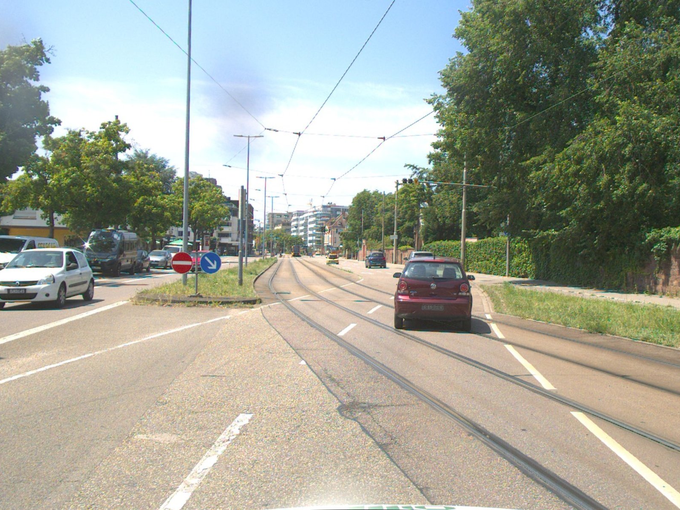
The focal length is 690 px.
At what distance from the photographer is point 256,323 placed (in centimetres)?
1452

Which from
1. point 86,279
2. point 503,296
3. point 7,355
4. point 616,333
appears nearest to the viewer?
point 7,355

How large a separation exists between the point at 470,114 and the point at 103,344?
26.3 m

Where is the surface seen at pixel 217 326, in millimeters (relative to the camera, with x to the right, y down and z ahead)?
(-2453, 1362, 13880)

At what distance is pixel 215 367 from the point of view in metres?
8.82

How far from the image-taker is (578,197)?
28999mm

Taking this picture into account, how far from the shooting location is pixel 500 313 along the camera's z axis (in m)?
17.8

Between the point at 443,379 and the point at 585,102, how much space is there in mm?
26537

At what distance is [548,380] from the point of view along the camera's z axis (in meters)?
8.36

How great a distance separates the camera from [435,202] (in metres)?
68.5

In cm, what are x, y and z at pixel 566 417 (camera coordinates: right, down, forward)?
(214, 147, 644)

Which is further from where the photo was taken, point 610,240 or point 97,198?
point 97,198

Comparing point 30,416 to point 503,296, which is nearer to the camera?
point 30,416

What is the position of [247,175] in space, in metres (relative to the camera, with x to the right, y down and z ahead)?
(-7.27, -5.98, 54.65)

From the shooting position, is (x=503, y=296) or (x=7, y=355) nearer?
(x=7, y=355)

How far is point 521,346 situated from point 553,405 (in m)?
4.62

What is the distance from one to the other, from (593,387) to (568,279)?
27251 mm

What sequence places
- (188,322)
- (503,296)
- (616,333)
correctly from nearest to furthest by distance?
(616,333), (188,322), (503,296)

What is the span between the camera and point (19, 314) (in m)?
15.5

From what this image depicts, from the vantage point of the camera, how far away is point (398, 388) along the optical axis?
7.69m

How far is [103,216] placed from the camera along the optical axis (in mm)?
47233

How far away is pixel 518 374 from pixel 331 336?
438cm

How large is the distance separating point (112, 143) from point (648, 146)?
3355 centimetres
